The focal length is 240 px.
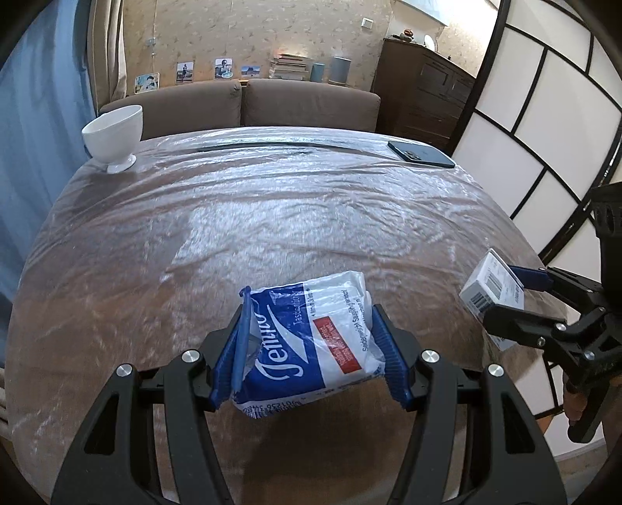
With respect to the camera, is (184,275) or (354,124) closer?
(184,275)

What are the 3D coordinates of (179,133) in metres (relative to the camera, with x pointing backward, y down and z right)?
(-1.199, -0.759, -0.815)

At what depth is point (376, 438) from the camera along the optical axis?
11.1 cm

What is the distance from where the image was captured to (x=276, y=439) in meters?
0.103

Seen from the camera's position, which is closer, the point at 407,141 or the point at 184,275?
the point at 184,275

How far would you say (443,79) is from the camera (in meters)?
1.266

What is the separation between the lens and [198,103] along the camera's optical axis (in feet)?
3.693

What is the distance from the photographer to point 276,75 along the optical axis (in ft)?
4.385

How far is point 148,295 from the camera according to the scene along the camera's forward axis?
5.62 inches

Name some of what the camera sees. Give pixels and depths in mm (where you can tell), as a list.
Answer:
- white footed bowl (114,136)
- table (272,218): 211 mm
- box (491,289): 108 mm
- brown sofa (241,103): 1282 mm
- paneled screen (544,128)
- dark phone (422,154): 380 mm

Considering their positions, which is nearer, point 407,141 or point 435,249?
point 435,249

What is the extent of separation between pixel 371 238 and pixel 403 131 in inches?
72.19

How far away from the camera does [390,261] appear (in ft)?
0.667

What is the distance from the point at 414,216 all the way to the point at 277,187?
156 mm

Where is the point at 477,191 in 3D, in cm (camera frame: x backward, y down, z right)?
(-35.3, -11.6, 31.3)

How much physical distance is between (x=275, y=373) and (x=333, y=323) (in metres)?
0.030

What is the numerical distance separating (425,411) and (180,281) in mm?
167

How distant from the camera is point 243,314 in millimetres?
93
